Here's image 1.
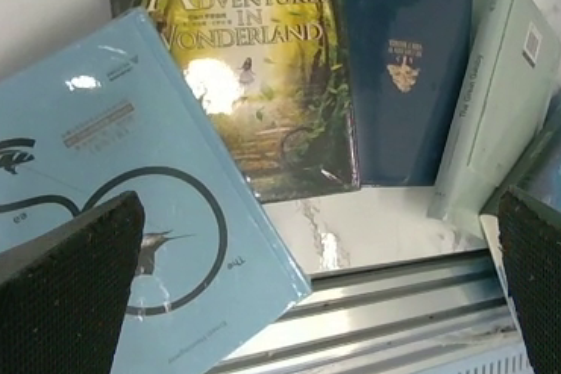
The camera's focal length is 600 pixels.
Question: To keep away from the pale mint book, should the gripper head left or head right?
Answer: Right.

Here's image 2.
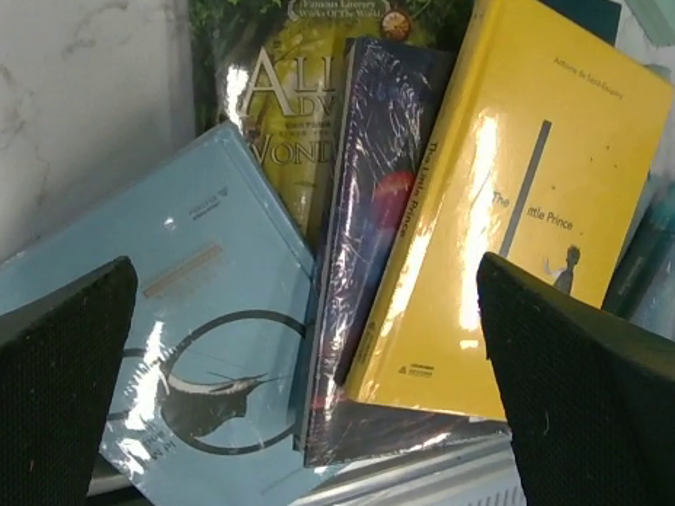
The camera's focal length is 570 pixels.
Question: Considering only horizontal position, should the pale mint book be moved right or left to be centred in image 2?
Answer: Right.

